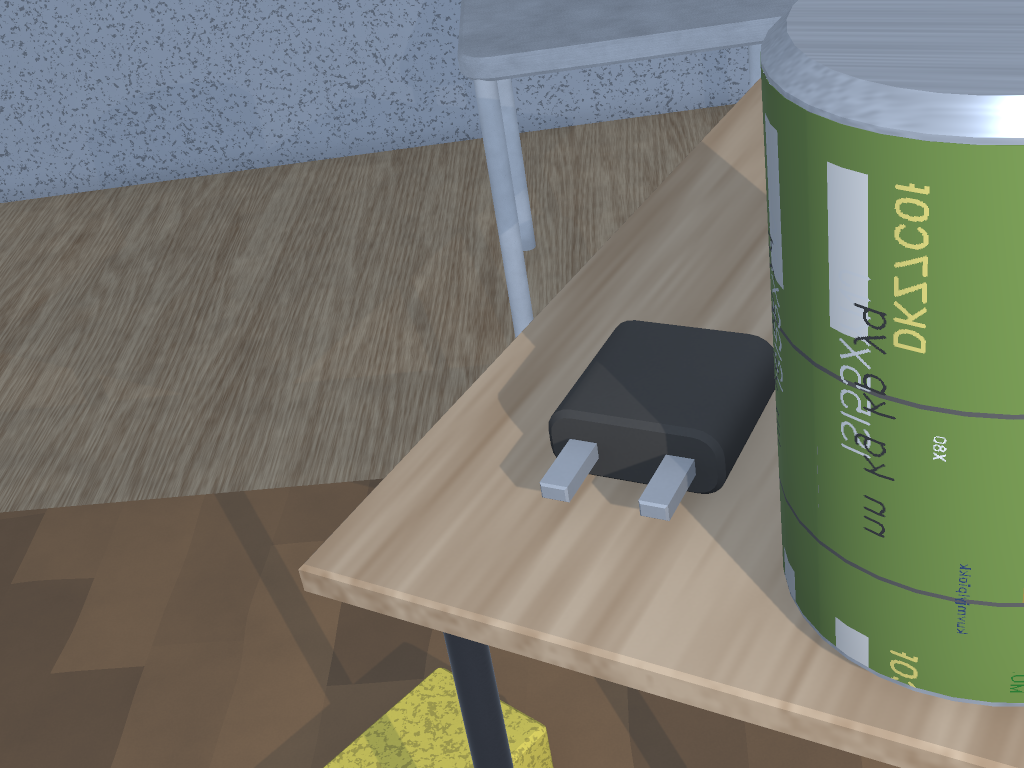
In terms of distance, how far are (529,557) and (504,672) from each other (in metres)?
0.317

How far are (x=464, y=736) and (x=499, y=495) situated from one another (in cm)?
24.1

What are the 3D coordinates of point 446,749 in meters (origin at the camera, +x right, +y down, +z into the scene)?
(-0.024, 0.135, 0.515)

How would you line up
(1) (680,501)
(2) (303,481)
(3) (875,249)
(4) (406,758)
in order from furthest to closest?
(2) (303,481) > (4) (406,758) > (1) (680,501) > (3) (875,249)

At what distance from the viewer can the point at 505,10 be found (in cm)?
178.1

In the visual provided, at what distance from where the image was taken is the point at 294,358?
2.036 m

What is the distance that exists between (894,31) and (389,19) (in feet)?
7.828

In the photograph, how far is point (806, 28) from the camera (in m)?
0.207

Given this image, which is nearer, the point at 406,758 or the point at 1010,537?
the point at 1010,537

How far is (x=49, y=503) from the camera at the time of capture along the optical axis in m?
1.814

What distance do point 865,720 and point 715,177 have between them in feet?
0.717

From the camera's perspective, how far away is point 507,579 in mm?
281

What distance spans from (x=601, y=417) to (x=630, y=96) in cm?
235.4

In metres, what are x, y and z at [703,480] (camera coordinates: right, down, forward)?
(0.040, 0.020, 0.290)

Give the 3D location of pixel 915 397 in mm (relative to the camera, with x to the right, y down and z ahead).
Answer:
(59, 2, 204)

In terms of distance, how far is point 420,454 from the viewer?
1.054 feet

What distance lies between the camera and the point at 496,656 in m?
0.599

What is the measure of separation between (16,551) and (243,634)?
0.155 m

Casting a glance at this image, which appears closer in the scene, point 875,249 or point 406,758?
point 875,249

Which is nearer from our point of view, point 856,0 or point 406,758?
point 856,0

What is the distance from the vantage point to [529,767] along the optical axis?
51.7cm

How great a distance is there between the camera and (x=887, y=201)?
0.622 feet

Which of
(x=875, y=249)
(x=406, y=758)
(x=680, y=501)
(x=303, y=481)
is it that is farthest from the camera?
(x=303, y=481)
